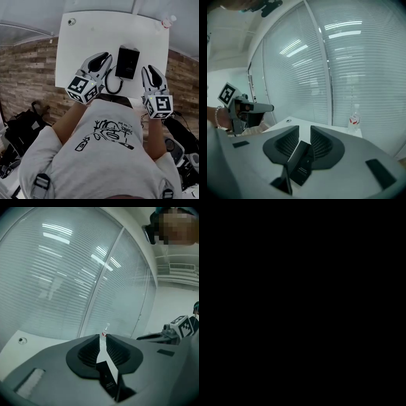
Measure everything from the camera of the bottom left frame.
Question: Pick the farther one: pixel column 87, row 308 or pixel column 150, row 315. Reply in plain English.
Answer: That would be pixel column 150, row 315.

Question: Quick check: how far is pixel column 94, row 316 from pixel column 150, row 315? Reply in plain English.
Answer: About 2165mm.

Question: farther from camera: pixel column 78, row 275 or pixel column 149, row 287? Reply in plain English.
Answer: Pixel column 149, row 287, by depth.

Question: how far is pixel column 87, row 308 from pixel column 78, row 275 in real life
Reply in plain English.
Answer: Just about 264mm.

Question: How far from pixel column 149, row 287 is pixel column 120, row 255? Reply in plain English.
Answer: Roughly 1249mm in a straight line.

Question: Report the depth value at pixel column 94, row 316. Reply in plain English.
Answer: I'd estimate 551mm.

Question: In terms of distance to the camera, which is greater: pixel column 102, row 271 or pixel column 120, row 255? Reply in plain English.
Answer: It would be pixel column 120, row 255.

